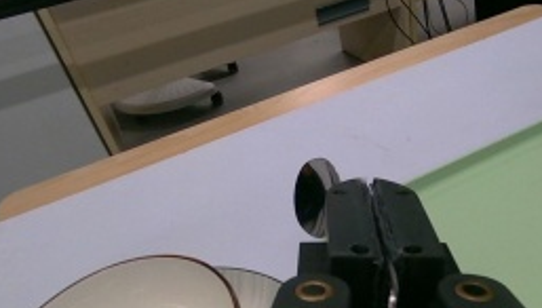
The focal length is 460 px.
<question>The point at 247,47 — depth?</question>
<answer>roughly 159.5 cm</answer>
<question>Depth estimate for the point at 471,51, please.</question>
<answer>roughly 54.7 cm</answer>
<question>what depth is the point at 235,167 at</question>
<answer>roughly 44.1 cm</answer>
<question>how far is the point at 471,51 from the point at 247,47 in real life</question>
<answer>roughly 111.9 cm</answer>
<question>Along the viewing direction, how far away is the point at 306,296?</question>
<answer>roughly 7.1 cm</answer>
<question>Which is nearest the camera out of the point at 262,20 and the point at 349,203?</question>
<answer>the point at 349,203</answer>
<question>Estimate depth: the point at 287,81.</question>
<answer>roughly 207.2 cm</answer>
